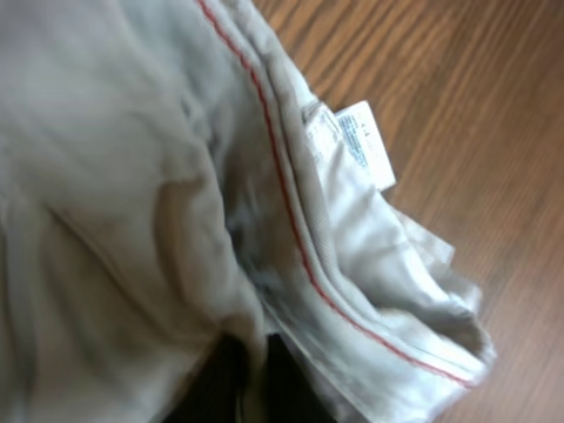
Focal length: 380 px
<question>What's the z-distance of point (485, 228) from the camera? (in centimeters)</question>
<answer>19.7 centimeters.</answer>
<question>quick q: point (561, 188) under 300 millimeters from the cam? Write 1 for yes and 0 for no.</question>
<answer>1</answer>
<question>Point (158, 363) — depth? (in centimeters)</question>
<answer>Point (158, 363) sits about 15.5 centimeters away.</answer>
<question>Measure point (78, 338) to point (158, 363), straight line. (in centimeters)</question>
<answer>Best guess: 3.3 centimeters.</answer>
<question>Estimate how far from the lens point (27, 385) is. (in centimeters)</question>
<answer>Point (27, 385) sits about 14.1 centimeters away.</answer>
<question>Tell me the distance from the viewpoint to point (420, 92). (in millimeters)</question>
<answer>The depth is 176 millimeters.</answer>
